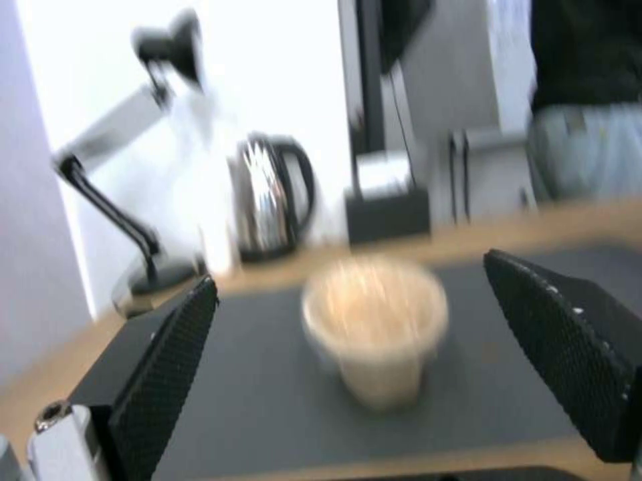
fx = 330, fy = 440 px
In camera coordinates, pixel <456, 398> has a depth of 30 cm.
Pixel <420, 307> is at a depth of 36 cm.
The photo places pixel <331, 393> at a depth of 33 cm.
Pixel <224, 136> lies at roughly 88 cm from the camera.
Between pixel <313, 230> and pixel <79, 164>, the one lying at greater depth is pixel <313, 230>.
